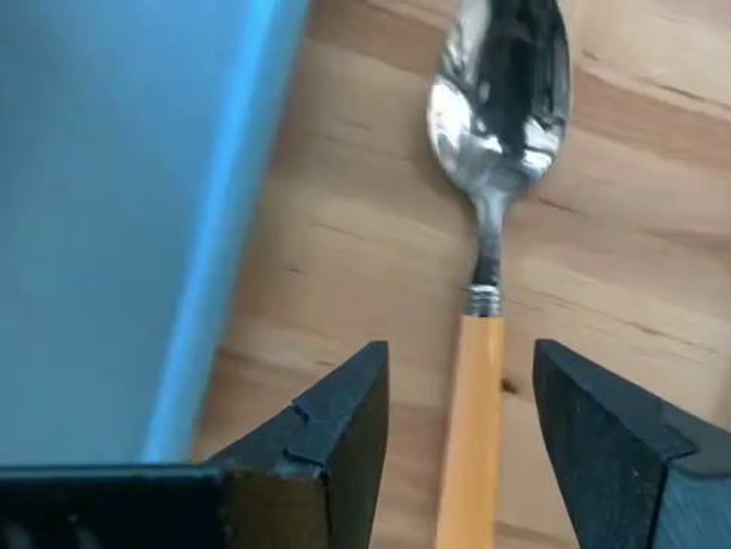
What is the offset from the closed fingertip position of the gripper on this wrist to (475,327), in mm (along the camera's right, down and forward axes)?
(14, -2, 53)

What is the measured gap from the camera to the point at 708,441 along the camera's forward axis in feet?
0.196

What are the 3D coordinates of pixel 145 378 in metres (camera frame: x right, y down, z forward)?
(-0.072, 0.034, 0.171)

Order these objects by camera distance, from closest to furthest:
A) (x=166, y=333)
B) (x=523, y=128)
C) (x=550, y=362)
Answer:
(x=550, y=362) → (x=523, y=128) → (x=166, y=333)

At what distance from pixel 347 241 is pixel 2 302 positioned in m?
0.113

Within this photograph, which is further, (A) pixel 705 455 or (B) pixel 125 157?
(B) pixel 125 157

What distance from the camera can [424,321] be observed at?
0.166 meters

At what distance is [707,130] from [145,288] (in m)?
0.191

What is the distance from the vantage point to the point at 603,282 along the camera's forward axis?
0.160 m

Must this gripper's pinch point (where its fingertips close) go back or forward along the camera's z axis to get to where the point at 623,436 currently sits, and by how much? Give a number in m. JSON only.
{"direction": "back", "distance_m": 0.042}

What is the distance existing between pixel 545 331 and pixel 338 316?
70 mm

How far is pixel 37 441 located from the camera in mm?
177

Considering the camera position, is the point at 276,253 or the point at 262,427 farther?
the point at 276,253

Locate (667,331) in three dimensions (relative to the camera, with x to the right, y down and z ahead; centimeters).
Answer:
(10.4, 2.0, 16.1)

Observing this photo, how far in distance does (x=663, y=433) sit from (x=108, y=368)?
0.166m

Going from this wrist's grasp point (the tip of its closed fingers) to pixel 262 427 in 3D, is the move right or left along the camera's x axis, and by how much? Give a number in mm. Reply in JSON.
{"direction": "left", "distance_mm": 36}

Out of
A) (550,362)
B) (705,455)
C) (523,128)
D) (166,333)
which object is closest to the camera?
(705,455)

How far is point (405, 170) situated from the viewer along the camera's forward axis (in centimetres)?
15.9

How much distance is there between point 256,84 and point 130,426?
0.389ft

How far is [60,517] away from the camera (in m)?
0.038

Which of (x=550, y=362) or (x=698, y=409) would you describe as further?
(x=698, y=409)

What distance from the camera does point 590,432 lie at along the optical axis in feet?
0.249

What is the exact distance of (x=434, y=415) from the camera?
0.557 ft

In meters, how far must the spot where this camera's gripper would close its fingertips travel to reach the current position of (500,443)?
0.078

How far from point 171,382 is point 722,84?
0.198 m

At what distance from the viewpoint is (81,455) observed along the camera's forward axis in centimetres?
17.6

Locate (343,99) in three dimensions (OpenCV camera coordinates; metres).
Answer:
(-0.006, -0.055, 0.158)
